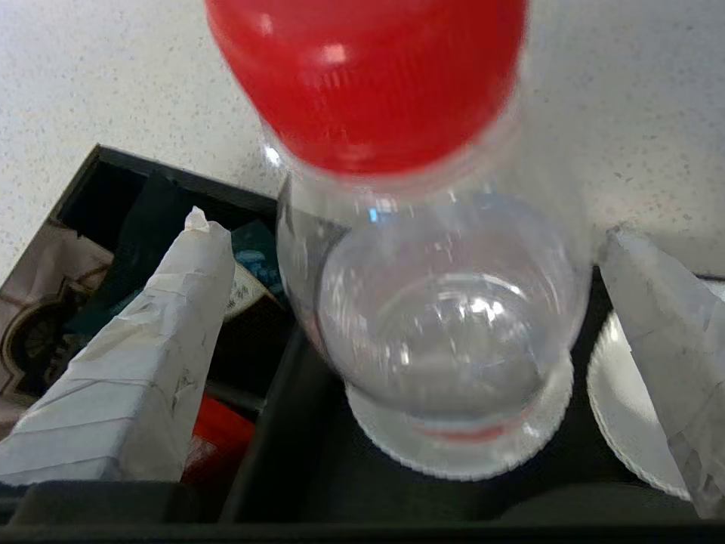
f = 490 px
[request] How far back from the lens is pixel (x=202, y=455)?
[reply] 19 cm
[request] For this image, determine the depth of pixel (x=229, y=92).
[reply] 33 cm
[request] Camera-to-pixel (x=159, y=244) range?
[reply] 20 cm
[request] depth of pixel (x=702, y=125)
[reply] 25 cm
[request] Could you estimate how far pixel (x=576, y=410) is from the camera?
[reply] 19 cm
